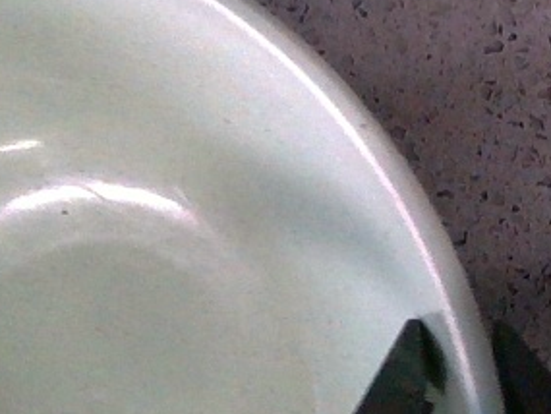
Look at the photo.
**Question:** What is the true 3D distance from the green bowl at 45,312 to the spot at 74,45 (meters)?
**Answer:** 0.048

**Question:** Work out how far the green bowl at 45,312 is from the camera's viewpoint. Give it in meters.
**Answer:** 0.137

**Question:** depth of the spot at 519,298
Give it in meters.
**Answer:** 0.120

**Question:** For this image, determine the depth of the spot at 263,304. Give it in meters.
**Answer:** 0.129

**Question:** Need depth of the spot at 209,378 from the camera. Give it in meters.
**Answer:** 0.131

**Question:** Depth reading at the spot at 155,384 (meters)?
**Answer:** 0.133

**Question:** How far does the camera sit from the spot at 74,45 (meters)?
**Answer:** 0.115

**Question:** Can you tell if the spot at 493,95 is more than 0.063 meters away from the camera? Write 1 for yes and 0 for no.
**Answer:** 1

